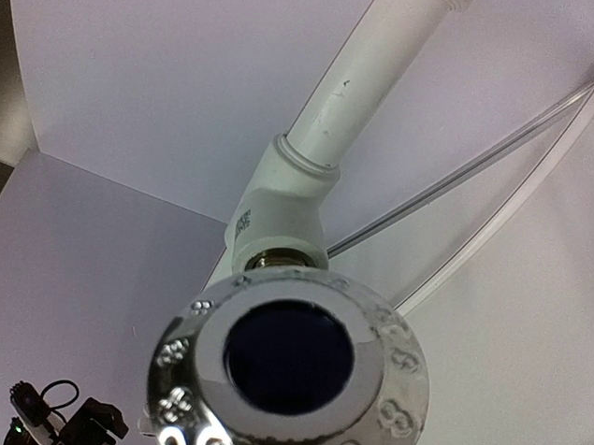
how far between the spot at [478, 322] and the spot at [398, 97]
Report lengths in cm. Just the number. -> 36.7
Now find how far the spot at [164, 207] is from the spot at [324, 58]. Report lengths in cm. Just the number. -> 64.1
Give the depth of the spot at [478, 322] relative to the camera. Report lengths in cm. Just the number. -> 41.0
Where along the depth axis is the spot at [324, 58], counting from the camera in cm? Just the number. -> 42.9
Measured from the camera, is the spot at [349, 218] farther than the spot at [398, 97]? Reply YES or NO. -> YES
